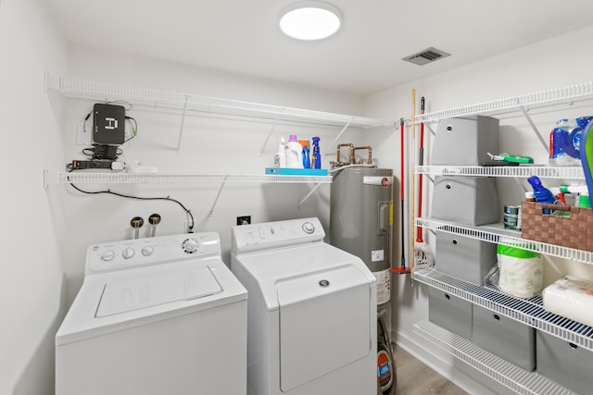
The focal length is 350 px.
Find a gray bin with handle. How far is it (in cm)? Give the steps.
Pixel: (504, 338)
Endpoints: (473, 316), (535, 358)
Span in pixels = √((535 - 473)² + (358 - 316)²) = 75 px
True span ≈ 32.9 cm
Distance from the camera = focal length · true span / span in pixels = 350 · 32.9 / 75 = 153.5 cm
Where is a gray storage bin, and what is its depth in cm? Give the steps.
Pixel: (465, 141)
Endpoints: (433, 150), (498, 130)
Span in pixels = √((498 - 433)² + (150 - 130)²) = 68 px
True span ≈ 32.3 cm
Distance from the camera = focal length · true span / span in pixels = 350 · 32.3 / 68 = 166.2 cm
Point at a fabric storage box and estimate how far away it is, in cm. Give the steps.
Pixel: (466, 200)
Endpoints: (433, 196), (498, 203)
Span in pixels = √((498 - 433)² + (203 - 196)²) = 65 px
True span ≈ 31.7 cm
Distance from the camera = focal length · true span / span in pixels = 350 · 31.7 / 65 = 170.7 cm
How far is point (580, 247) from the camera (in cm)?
123.3
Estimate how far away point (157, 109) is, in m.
1.807
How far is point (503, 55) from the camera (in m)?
1.705
